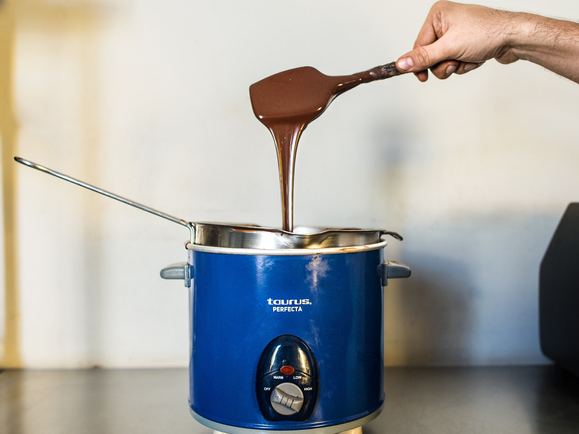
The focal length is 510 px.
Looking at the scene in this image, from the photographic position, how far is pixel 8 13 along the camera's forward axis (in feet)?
3.99

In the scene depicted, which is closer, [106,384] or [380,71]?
[380,71]

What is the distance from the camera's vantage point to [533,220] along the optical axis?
1.29m

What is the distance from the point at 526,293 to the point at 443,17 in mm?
740

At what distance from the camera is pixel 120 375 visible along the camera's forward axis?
1196mm

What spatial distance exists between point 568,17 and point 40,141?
1.33m

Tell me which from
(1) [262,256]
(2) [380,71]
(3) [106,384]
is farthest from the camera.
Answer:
(3) [106,384]

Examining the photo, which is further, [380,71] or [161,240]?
[161,240]

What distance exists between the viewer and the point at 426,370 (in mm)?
1249

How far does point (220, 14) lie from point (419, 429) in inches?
40.1

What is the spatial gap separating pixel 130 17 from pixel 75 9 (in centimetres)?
13

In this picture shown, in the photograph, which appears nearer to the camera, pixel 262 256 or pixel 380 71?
pixel 262 256

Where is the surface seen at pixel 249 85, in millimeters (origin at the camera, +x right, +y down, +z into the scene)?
(-97, -323, 1251)

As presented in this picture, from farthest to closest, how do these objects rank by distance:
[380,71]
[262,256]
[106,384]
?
[106,384], [380,71], [262,256]

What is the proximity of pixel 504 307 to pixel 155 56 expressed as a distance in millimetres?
1068

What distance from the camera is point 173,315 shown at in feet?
4.09

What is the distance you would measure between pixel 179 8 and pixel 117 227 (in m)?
0.55

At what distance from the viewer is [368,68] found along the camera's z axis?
4.13ft

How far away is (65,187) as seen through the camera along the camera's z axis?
1231 mm

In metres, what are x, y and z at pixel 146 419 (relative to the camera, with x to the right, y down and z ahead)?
(-0.27, 0.38, 0.95)

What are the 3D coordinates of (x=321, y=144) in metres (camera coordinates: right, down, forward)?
(0.08, -0.18, 1.25)

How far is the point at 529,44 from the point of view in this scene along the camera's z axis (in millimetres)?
905

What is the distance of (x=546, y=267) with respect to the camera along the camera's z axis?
121cm
